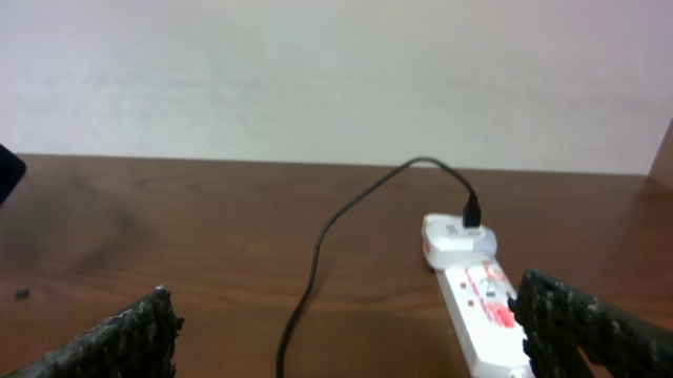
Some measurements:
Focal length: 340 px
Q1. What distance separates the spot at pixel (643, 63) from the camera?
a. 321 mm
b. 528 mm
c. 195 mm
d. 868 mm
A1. b

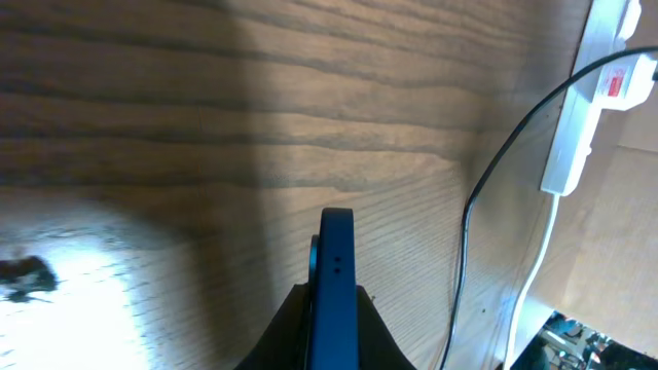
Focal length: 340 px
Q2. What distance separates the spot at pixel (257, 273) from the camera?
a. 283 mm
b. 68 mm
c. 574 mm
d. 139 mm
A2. d

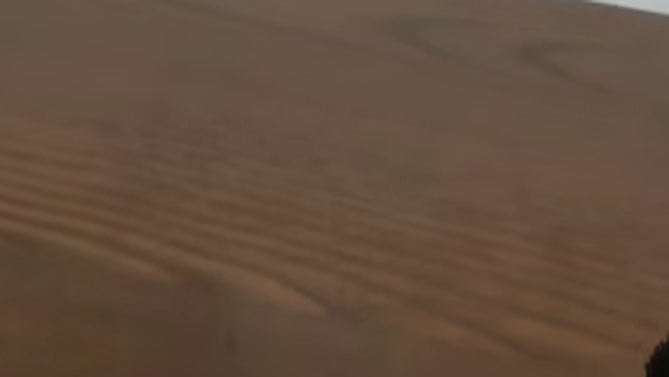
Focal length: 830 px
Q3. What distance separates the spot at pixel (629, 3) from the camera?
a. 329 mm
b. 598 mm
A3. b

